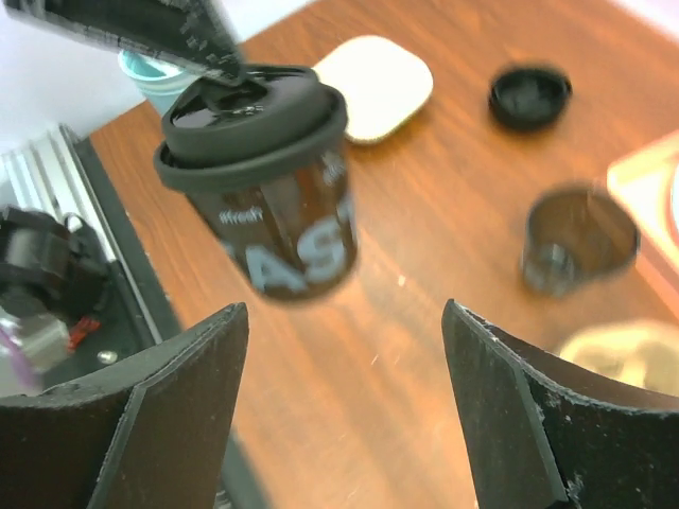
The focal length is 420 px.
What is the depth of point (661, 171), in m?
0.43
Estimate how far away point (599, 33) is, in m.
0.54
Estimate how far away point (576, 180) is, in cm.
46.5
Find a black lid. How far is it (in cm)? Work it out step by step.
Location: (528, 95)
Opposite edges: (489, 99), (568, 99)
Size in the image = 568 − 489 = 79 px
Physical size ≈ 8.5 cm
Depth = focal length × physical size / size in the image = 420 × 8.5 / 79 = 45.2 cm
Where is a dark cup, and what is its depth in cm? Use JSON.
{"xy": [580, 238], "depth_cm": 40.1}
